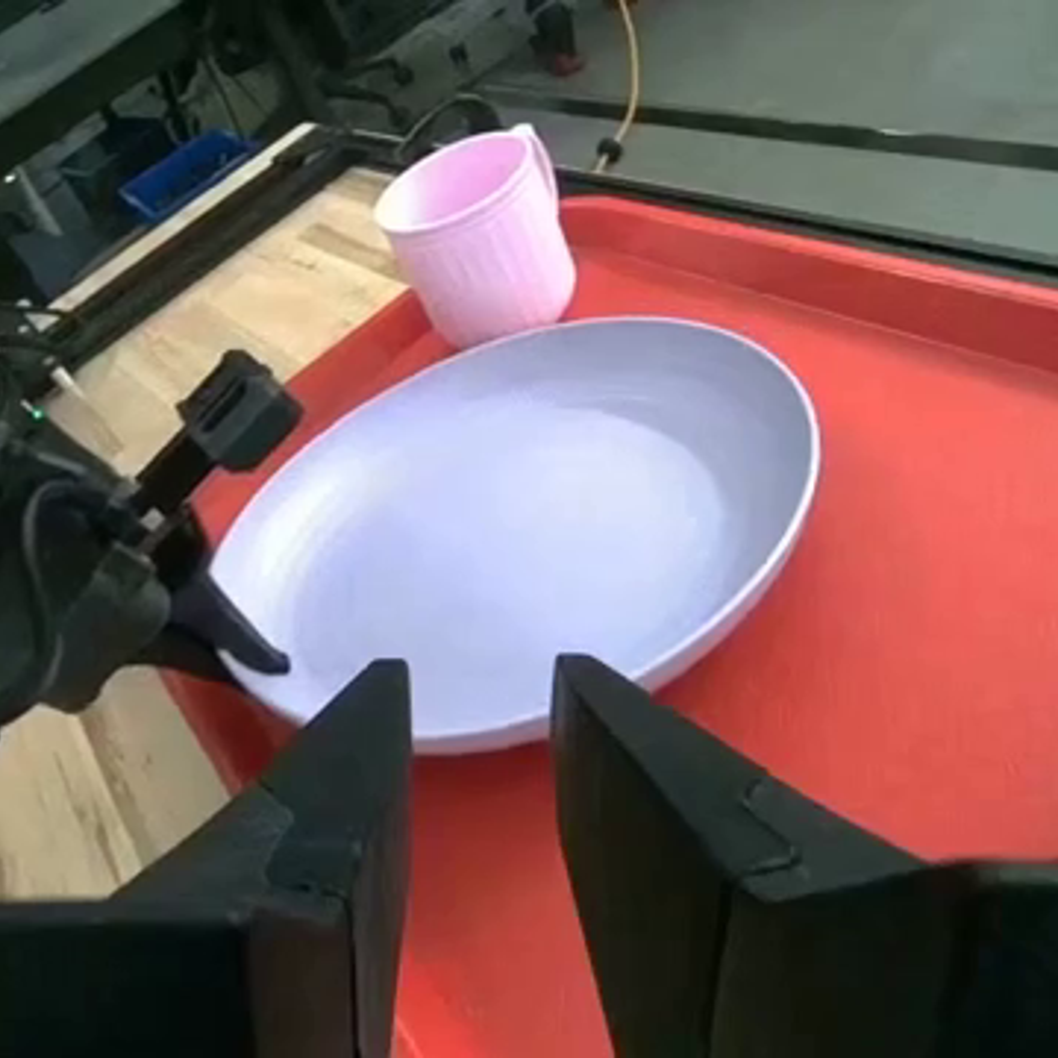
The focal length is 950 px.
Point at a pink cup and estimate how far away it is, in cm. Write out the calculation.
Location: (468, 221)
Edges: (400, 260), (556, 217)
Size in pixels = √((556 − 400)² + (260 − 217)²) = 162 px
Real size ≈ 8.1 cm
Depth = focal length × real size / size in pixels = 950 × 8.1 / 162 = 47.5 cm
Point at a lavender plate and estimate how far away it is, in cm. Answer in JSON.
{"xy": [548, 509], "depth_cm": 41.0}
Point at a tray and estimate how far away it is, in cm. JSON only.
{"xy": [1003, 674], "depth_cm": 28.5}
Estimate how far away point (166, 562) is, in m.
0.342
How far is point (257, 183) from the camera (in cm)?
85.1
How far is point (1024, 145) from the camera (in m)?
1.908
